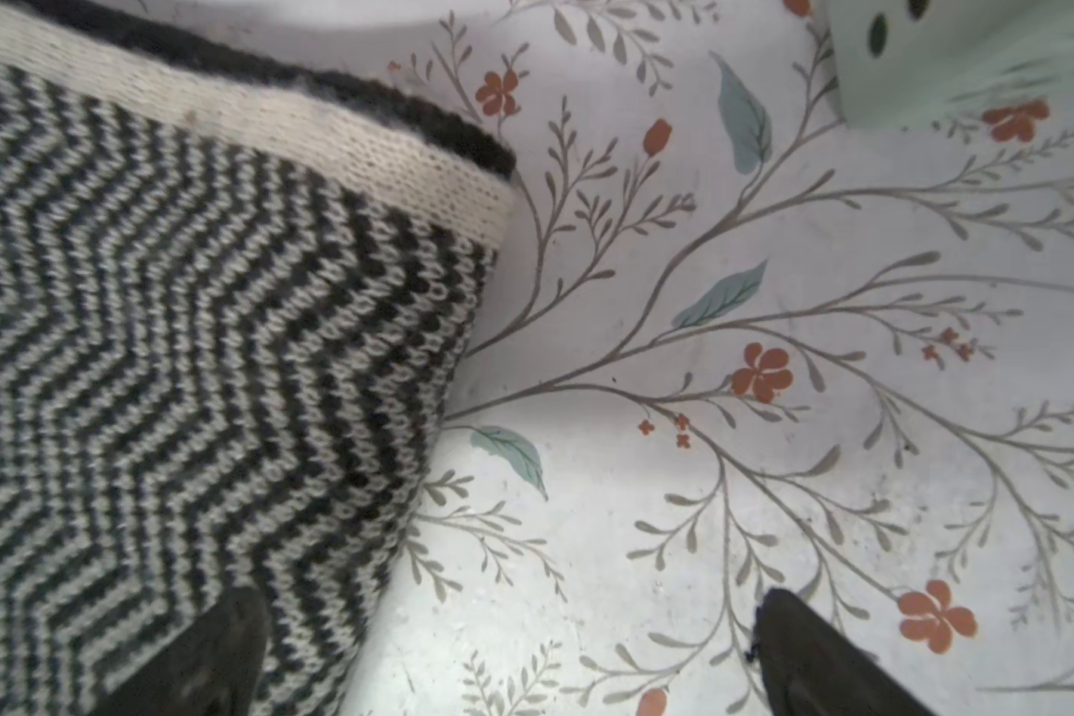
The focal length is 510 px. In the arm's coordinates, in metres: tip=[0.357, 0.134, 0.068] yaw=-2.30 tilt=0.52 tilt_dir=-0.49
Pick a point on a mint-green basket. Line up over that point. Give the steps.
Mint-green basket: pixel (1010, 22)
Going straight down, the gripper lands at: (539, 526)
Offset right in the picture ≈ 0.081 m
Offset up in the picture ≈ 0.098 m
Picture right, in the arm's axes = (cos(yaw), sin(yaw)) = (cos(-2.30), sin(-2.30)) = (-0.666, -0.746)
Picture up, in the arm's axes = (-sin(yaw), cos(yaw)) = (0.746, -0.666)
Move = offset right * picture right + offset up * picture up = 0.081 * (-0.666, -0.746) + 0.098 * (0.746, -0.666) = (0.019, -0.126) m
Goal = tip + move = (0.357, 0.134) + (0.019, -0.126) = (0.376, 0.008) m
Distance to move = sqrt(0.019^2 + (-0.126)^2) = 0.127 m
Already lined up (within 0.02 m)? 0.127 >= 0.02, so no
